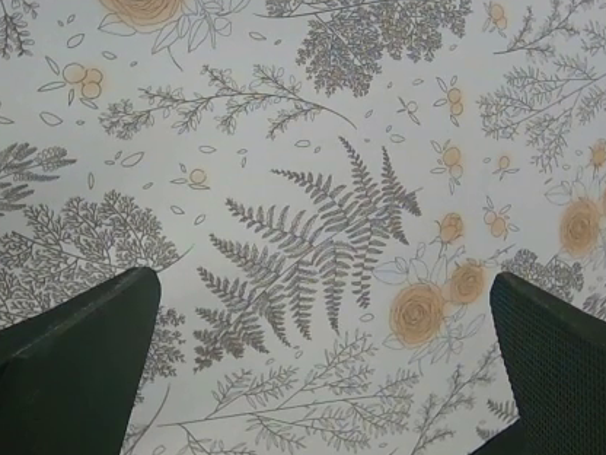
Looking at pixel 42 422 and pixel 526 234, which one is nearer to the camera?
pixel 42 422

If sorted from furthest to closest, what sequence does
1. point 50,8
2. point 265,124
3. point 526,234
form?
point 526,234 > point 265,124 > point 50,8

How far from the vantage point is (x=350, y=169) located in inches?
12.53

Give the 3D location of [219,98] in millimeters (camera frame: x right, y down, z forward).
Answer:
(-41, -64, 283)

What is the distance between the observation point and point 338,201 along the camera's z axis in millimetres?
318

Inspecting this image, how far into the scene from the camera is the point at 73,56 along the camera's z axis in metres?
0.254

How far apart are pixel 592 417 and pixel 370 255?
24.1 cm

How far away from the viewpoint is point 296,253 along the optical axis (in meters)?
0.312

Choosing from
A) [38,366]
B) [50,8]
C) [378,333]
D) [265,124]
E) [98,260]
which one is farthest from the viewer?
[378,333]

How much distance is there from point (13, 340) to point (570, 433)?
0.318 ft

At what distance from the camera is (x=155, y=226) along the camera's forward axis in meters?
0.279

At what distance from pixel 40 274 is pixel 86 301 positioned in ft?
0.529

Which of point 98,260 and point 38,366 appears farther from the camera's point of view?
point 98,260

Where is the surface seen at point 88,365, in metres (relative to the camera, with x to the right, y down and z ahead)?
(-0.041, 0.026, 0.111)

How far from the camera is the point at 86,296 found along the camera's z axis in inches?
4.76

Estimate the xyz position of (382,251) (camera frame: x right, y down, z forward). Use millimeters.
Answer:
(47, 14, 334)

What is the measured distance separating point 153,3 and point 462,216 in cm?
21.5

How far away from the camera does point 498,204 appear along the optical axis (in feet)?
1.201

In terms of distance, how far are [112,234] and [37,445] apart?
0.615 ft

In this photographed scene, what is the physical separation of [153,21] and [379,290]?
0.623 feet

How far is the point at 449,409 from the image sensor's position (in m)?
0.372

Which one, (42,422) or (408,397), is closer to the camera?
(42,422)

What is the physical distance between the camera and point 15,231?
0.837 feet
